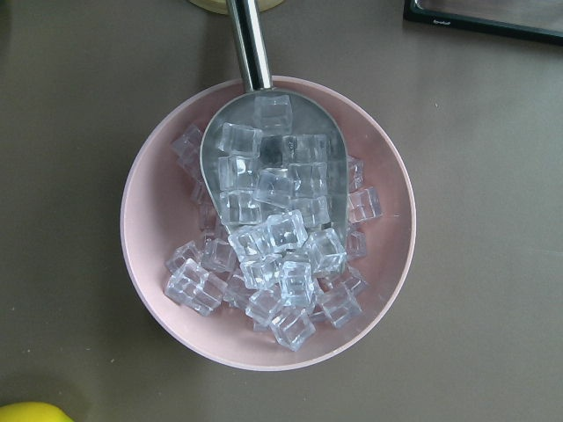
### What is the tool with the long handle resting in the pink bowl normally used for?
Scooping ice

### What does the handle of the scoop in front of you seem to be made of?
Shiny metal

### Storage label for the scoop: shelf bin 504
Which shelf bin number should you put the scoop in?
The scoop should go in shelf bin 504.

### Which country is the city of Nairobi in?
Kenya

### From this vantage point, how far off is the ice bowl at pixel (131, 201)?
Approximately 27.2 cm.

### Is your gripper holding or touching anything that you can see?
No, nothing visible

